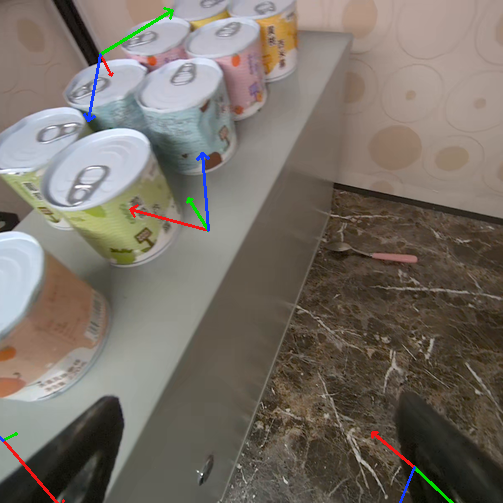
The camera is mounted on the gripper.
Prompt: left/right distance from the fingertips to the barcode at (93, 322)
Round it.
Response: left: 10 centimetres

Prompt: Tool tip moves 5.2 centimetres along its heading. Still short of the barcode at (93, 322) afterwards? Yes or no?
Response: yes

